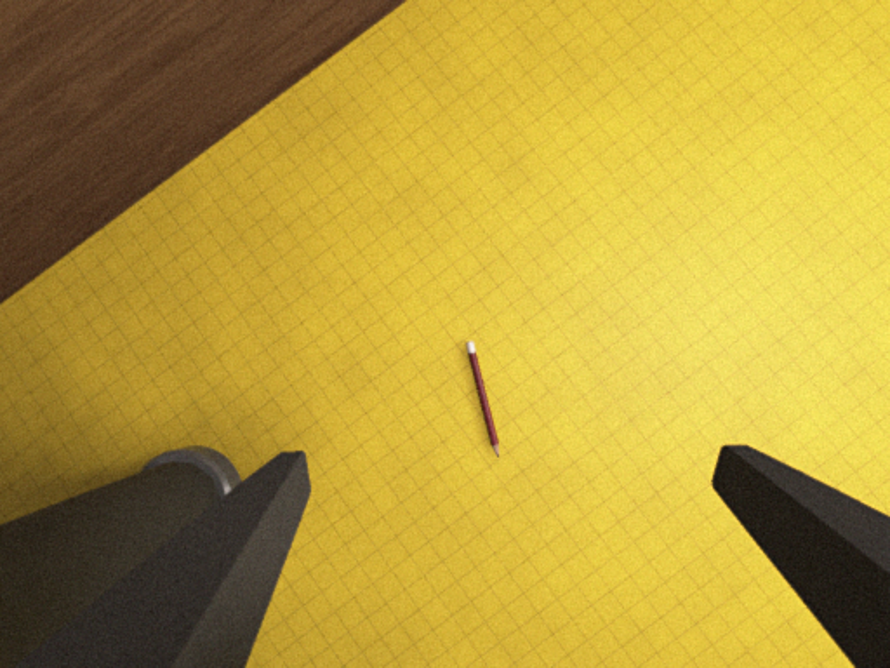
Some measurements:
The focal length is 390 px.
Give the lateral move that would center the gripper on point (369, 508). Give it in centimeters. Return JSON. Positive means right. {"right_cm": -8.1}
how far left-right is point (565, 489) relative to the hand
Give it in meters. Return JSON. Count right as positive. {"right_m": 0.083}
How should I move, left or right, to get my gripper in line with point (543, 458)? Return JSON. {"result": "right"}
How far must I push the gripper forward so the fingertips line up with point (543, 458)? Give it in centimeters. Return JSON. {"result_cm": 18.4}
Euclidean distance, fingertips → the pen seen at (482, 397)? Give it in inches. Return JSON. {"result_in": 8.8}
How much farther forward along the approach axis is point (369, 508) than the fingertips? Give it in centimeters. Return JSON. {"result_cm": 17.4}
